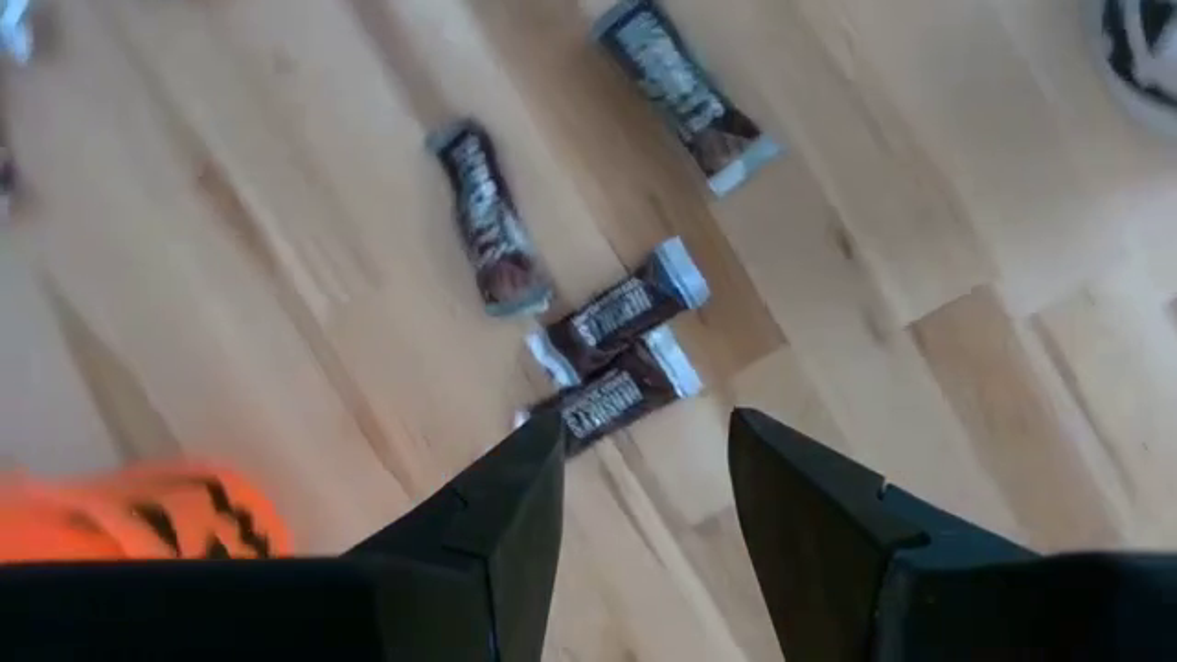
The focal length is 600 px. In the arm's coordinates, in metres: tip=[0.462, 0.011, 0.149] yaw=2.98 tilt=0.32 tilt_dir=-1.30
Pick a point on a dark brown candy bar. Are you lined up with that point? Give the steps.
Dark brown candy bar: at (664, 291)
Where the gripper would land: (670, 352)
Offset right in the image ≈ -0.002 m
Offset up in the image ≈ 0.026 m
Image right, in the arm's axes = (cos(yaw), sin(yaw)) = (cos(2.98), sin(2.98)) = (-0.987, 0.161)
Image up, in the arm's axes = (-sin(yaw), cos(yaw)) = (-0.161, -0.987)
Move = offset right × image right + offset up × image up = -0.002 × (-0.987, 0.161) + 0.026 × (-0.161, -0.987) = (-0.002, -0.026) m
Goal = tip + move = (0.462, 0.011) + (-0.002, -0.026) = (0.460, -0.015) m
Length of the move = √((-0.002)² + (-0.026)²) = 0.026 m
Lined up (within 0.02 m)? 0.026 ≥ 0.02, so no
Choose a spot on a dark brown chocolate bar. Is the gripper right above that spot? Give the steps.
Dark brown chocolate bar: at (508, 269)
Where the gripper would land: (670, 352)
Offset right in the image ≈ -0.067 m
Offset up in the image ≈ 0.035 m
Image right, in the arm's axes = (cos(yaw), sin(yaw)) = (cos(2.98), sin(2.98)) = (-0.987, 0.161)
Image up, in the arm's axes = (-sin(yaw), cos(yaw)) = (-0.161, -0.987)
Move = offset right × image right + offset up × image up = -0.067 × (-0.987, 0.161) + 0.035 × (-0.161, -0.987) = (0.060, -0.045) m
Goal = tip + move = (0.462, 0.011) + (0.060, -0.045) = (0.522, -0.034) m
Length of the move = √(0.060² + (-0.045)²) = 0.075 m
Lined up (within 0.02 m)? 0.075 ≥ 0.02, so no
